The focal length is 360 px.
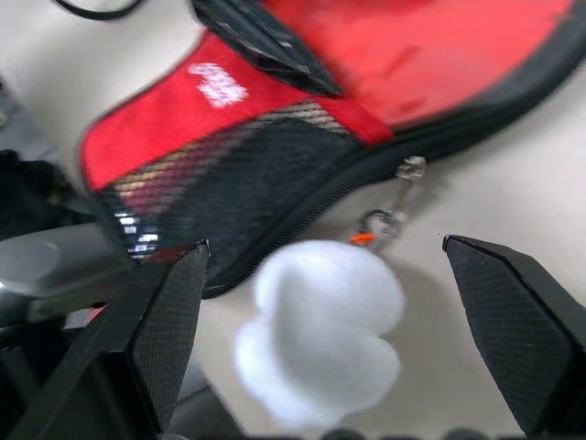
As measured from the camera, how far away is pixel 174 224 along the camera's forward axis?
0.498 ft

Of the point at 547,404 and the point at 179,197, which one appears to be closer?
the point at 547,404

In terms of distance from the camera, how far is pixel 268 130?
0.489 ft

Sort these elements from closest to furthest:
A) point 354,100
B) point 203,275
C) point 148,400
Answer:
point 148,400 → point 203,275 → point 354,100

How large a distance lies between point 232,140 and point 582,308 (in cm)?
12.8

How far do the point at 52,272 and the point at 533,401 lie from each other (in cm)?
38.1

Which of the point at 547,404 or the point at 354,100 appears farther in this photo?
the point at 354,100

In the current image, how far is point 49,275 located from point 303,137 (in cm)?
31.2

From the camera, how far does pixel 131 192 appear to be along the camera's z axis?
0.164 meters

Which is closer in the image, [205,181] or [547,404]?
[547,404]

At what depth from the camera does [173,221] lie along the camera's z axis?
6.00 inches

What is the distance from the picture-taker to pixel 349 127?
0.449 feet

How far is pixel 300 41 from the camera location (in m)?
0.131

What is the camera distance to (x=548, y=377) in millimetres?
64

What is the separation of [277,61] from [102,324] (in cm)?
10.9

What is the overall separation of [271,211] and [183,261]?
0.058 metres

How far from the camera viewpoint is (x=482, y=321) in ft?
0.282

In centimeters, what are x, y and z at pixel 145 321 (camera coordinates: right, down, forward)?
(-2.5, 1.8, 6.3)

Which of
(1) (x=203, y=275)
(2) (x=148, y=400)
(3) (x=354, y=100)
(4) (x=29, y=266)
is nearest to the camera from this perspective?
(2) (x=148, y=400)

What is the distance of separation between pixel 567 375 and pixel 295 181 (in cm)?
9.9

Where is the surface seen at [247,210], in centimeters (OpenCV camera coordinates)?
(-1.5, -0.3, 14.2)

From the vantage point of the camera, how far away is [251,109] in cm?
15.5

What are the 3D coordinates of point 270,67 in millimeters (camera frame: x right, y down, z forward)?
(-6, -60, 142)
